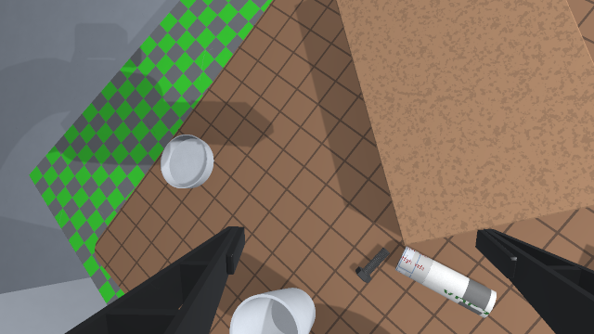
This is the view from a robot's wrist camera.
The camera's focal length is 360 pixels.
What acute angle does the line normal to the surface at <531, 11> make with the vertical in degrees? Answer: 0
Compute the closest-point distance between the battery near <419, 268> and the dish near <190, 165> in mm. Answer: 194
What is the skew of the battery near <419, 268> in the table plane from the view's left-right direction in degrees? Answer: 27
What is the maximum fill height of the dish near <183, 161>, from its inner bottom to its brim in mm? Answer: 12
